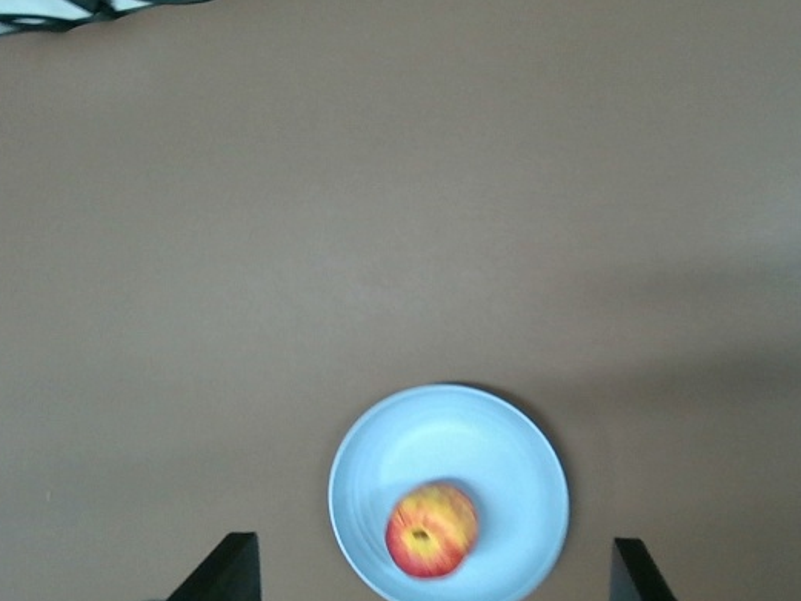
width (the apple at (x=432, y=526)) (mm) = 74
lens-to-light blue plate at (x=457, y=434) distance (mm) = 505
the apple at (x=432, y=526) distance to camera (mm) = 454
